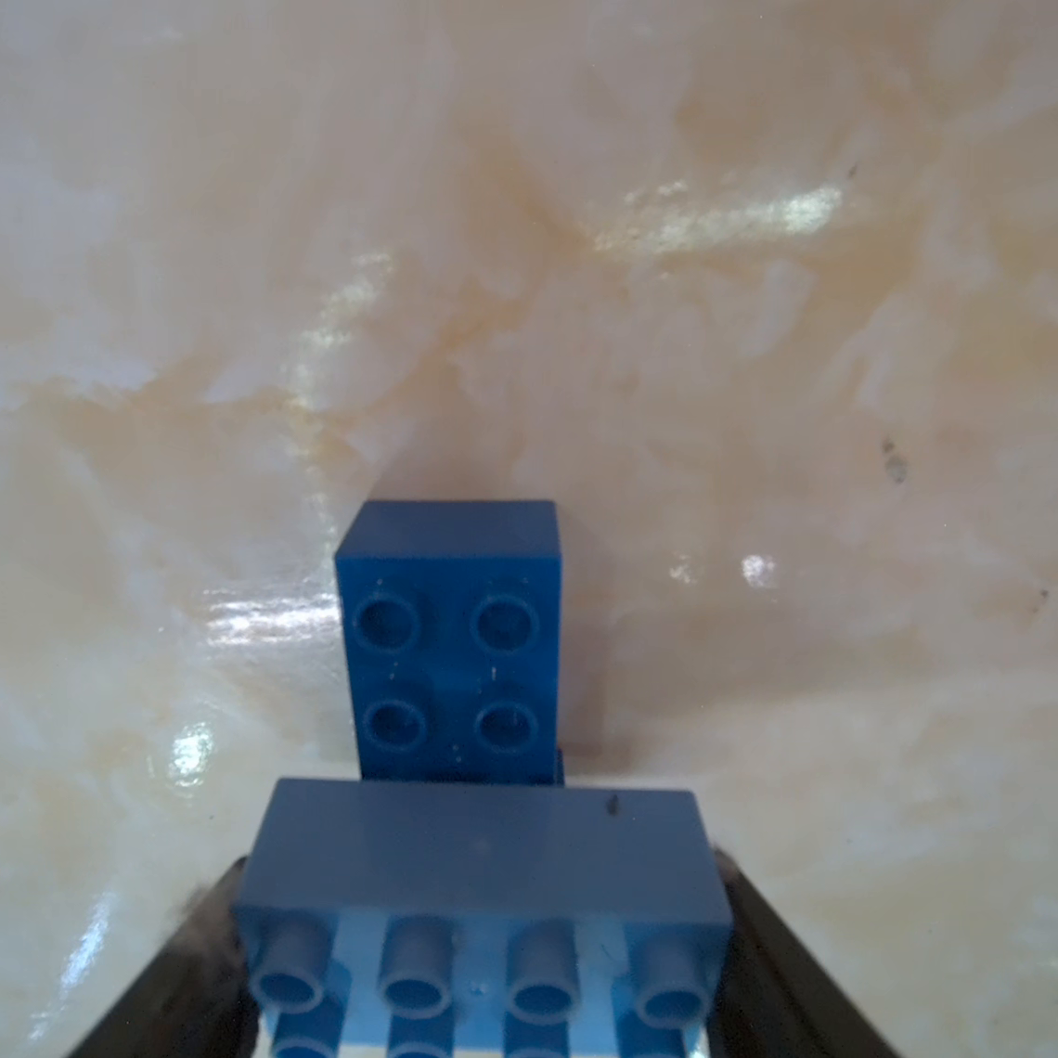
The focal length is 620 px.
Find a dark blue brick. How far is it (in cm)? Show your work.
Position in the image: (446, 570)
Edges: (346, 641), (560, 642)
Apparent size = √((560 - 346)² + (642 - 641)²) = 214 px
Physical size ≈ 3.0 cm
Distance from the camera = focal length × physical size / apparent size = 620 × 3.0 / 214 = 8.7 cm
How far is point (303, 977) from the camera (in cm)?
7.3
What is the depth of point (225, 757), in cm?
12.8
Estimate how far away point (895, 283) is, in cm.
8.8
